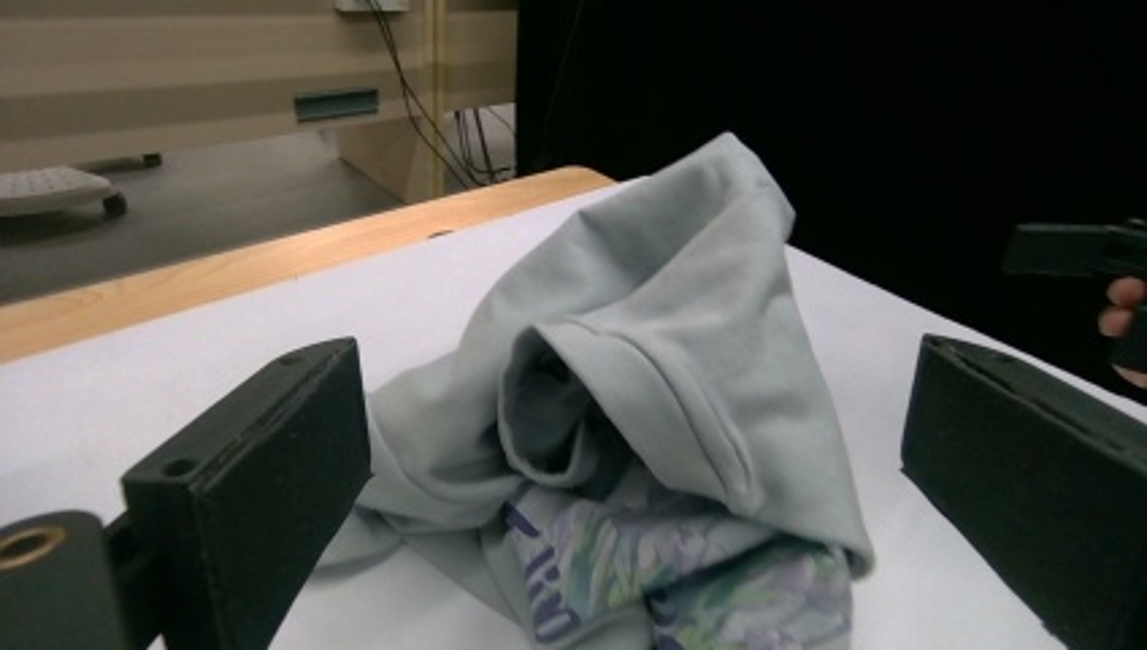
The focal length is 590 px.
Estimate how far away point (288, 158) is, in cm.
186.0
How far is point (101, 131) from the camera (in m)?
1.149
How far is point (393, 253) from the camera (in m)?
0.459
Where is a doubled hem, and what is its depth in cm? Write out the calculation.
Location: (637, 372)
Edge pixels: (575, 320), (715, 499)
Span in pixels = √((715 - 575)² + (499 - 320)²) = 227 px
Physical span ≈ 6.8 cm
Distance = focal length × physical span / span in pixels = 590 × 6.8 / 227 = 17.7 cm
